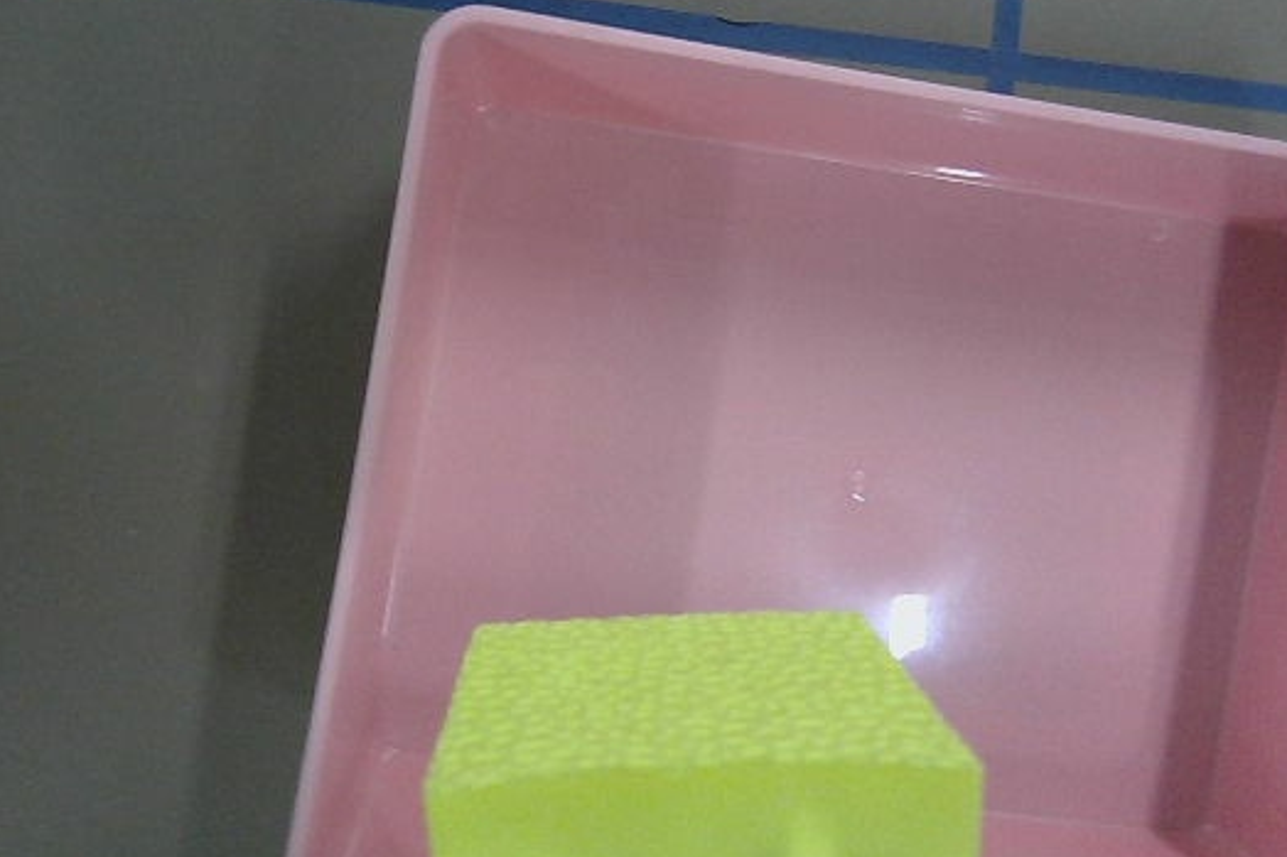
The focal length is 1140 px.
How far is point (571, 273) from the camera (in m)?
0.380
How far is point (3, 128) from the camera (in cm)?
36.7
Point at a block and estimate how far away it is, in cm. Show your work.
Position in the image: (801, 787)
Opposite edges: (440, 739), (959, 739)
Size in pixels = 959 - 440 = 519 px
Real size: about 9.0 cm
Distance = focal length * real size / size in pixels = 1140 * 9.0 / 519 = 19.8 cm
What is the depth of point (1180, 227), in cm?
39.8
